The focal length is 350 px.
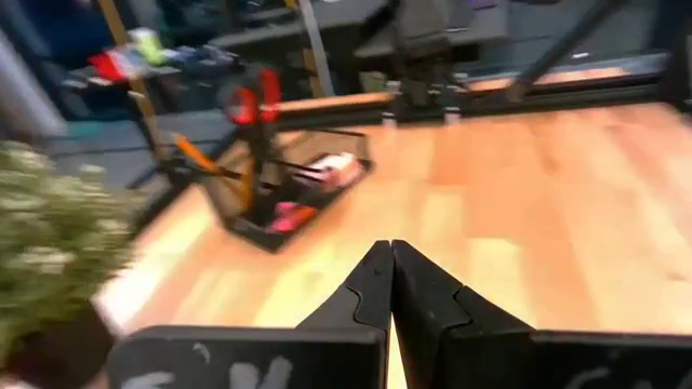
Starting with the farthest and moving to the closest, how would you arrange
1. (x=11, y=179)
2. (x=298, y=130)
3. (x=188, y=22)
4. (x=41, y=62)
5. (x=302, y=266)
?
(x=41, y=62) > (x=188, y=22) > (x=298, y=130) > (x=302, y=266) > (x=11, y=179)

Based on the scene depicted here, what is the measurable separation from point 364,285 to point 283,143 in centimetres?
60.9

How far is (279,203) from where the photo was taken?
0.448 metres

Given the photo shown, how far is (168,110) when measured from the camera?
3.380 m

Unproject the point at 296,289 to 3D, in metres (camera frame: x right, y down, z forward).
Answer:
(-0.052, 0.090, 0.347)

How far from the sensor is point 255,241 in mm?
421

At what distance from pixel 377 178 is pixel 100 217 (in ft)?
1.079

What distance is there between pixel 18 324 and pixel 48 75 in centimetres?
423.5

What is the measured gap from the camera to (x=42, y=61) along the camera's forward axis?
3.215 m

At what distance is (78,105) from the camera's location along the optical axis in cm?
339.5

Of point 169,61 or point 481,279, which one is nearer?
point 481,279

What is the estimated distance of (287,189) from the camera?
46.7cm

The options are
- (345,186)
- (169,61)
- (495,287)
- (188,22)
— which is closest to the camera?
(495,287)

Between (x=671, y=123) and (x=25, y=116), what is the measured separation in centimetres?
462.5

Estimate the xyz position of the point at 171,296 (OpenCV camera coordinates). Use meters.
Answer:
(-0.191, 0.105, 0.373)

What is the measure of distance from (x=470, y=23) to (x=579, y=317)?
2.701ft

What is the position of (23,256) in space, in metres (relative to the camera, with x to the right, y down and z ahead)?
(-0.192, 0.034, 0.204)

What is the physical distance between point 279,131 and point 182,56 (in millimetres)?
1749

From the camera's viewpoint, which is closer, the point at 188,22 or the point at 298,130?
the point at 298,130

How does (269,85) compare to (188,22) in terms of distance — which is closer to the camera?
(269,85)

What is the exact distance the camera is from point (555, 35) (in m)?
2.782

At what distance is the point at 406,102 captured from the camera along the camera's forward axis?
632 millimetres

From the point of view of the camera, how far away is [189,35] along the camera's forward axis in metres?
2.943
